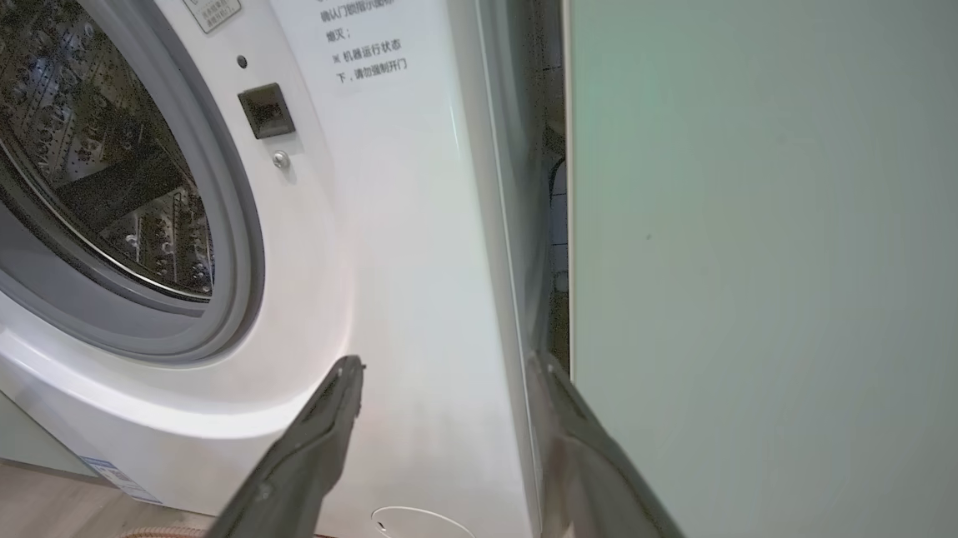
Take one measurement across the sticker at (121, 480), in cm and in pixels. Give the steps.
Actual size ≈ 11.0 cm
Edge pixels: (89, 457), (151, 502)
Size in pixels = √((151 - 89)² + (502 - 457)²) = 77 px
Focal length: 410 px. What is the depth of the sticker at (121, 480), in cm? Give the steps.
Depth = focal length · actual size / size in pixels = 410 · 11.0 / 77 = 58.6 cm
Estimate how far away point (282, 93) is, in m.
0.19
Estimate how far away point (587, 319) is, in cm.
21.2
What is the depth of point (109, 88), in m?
0.51
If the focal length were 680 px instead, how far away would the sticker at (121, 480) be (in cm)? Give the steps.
Depth = focal length · actual size / size in pixels = 680 · 11.0 / 77 = 97.1 cm
